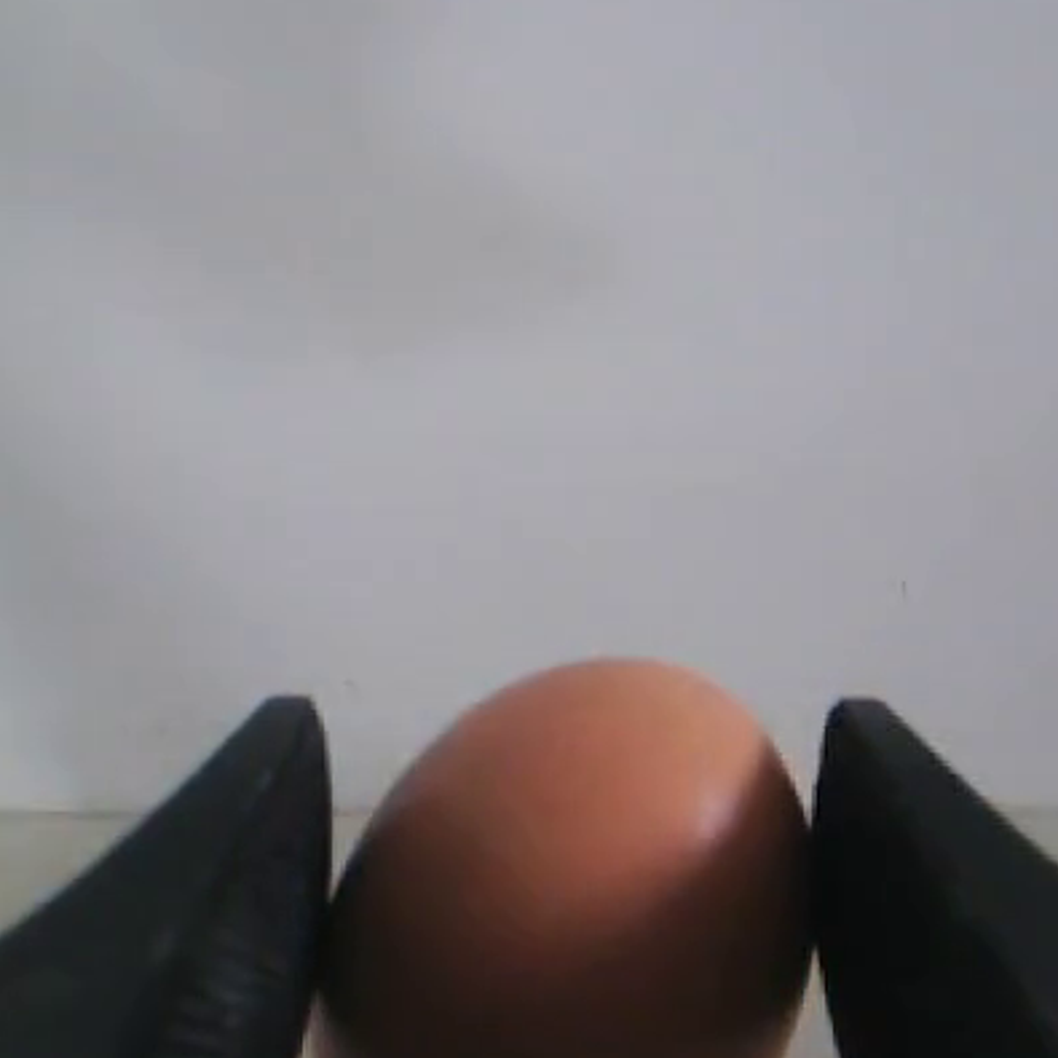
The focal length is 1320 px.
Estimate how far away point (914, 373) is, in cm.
40.8
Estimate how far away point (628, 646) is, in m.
0.492
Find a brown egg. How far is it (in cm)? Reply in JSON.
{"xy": [566, 957], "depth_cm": 9.9}
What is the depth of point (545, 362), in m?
0.436
